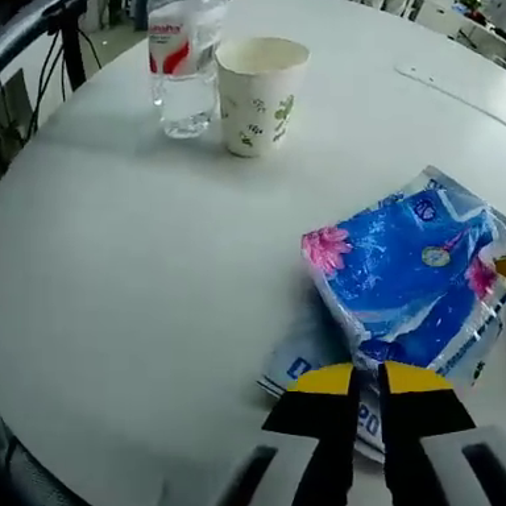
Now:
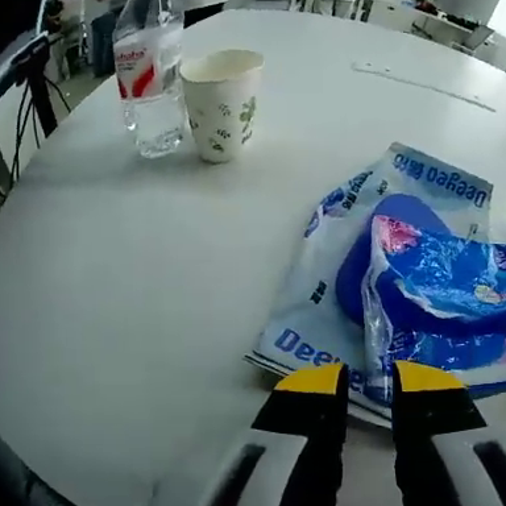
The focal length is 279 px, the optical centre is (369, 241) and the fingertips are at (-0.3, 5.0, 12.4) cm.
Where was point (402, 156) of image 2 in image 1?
[435, 181]
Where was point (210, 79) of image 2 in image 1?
[246, 71]
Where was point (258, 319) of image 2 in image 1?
[269, 337]
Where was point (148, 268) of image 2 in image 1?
[160, 261]
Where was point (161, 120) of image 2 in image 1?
[190, 101]
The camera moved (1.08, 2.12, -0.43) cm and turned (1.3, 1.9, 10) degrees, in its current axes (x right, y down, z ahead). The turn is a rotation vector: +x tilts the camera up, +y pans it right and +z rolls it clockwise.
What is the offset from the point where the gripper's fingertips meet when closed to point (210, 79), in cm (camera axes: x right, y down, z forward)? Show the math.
Match in image 1: (246, 71)
Lens distortion: too large to triangulate
Estimated depth ≈ 17.1 cm
Right of the camera ≈ -13.0 cm
Down from the camera ≈ -13.2 cm
From the fingertips = (right, down, depth) - fingertips = (-13.0, -13.2, 17.1) - (-0.3, 5.0, 12.4) = (-12.7, -18.2, 4.7) cm
If I closed now, would that point be between the fingertips? no
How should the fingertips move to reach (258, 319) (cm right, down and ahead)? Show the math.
Match in image 1: (269, 337)
Lens distortion: large, but it has little effect on this depth
Corrected for the turn = (269, 337) rotated by (-1.3, -1.9, -10) degrees = (277, 362)
Shift in y = 362 - 319 = 43 px
Pixels from centre = 362 - 241 = 121 px
Depth = (focal length × move down - pixels from centre × move ahead) / shift = (279 × 2.12 - 121 × (-0.43)) / 43 = (591.48 - (-52.03)) / 43 = 643.51 / 43 = 15.0 cm
Right of the camera ≈ -6.5 cm
Down from the camera ≈ 4.6 cm
From the fingertips = (right, down, depth) - fingertips = (-6.5, 4.6, 15.0) - (-0.3, 5.0, 12.4) = (-6.2, -0.4, 2.6) cm
If I closed now, would that point be between the fingertips? no
